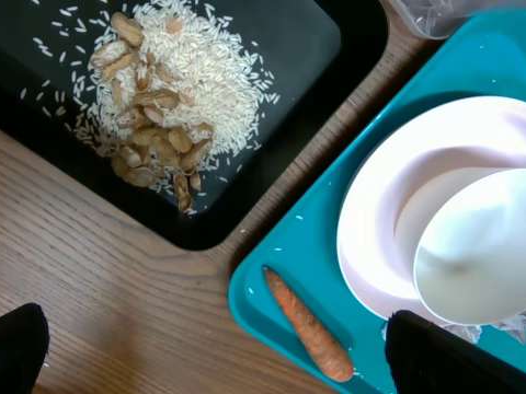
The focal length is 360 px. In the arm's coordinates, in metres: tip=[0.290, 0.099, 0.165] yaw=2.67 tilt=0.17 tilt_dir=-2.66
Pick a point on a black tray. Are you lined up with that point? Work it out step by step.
Black tray: at (320, 48)
Going straight down, the gripper lands at: (195, 178)
Gap right in the picture ~ 0.085 m
Gap up in the picture ~ 0.083 m
Picture right, in the arm's axes = (cos(yaw), sin(yaw)) = (cos(2.67), sin(2.67)) = (-0.891, 0.454)
Picture up, in the arm's axes = (-sin(yaw), cos(yaw)) = (-0.454, -0.891)
Move = gap right * picture right + gap up * picture up = 0.085 * (-0.891, 0.454) + 0.083 * (-0.454, -0.891) = (-0.113, -0.035) m
Target = tip + move = (0.290, 0.099) + (-0.113, -0.035) = (0.177, 0.064) m
Length of the move = sqrt((-0.113)**2 + (-0.035)**2) = 0.118 m
Lined up (within 0.02 m)? 0.118 >= 0.02, so no
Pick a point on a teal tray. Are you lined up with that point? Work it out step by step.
Teal tray: at (503, 58)
Going straight down, the gripper lands at: (195, 178)
Gap right in the picture ~ 0.217 m
Gap up in the picture ~ 0.079 m
Picture right, in the arm's axes = (cos(yaw), sin(yaw)) = (cos(2.67), sin(2.67)) = (-0.891, 0.454)
Picture up, in the arm's axes = (-sin(yaw), cos(yaw)) = (-0.454, -0.891)
Move = gap right * picture right + gap up * picture up = 0.217 * (-0.891, 0.454) + 0.079 * (-0.454, -0.891) = (-0.229, 0.028) m
Target = tip + move = (0.290, 0.099) + (-0.229, 0.028) = (0.061, 0.127) m
Length of the move = sqrt((-0.229)**2 + 0.028**2) = 0.231 m
Lined up (within 0.02 m)? 0.231 >= 0.02, so no
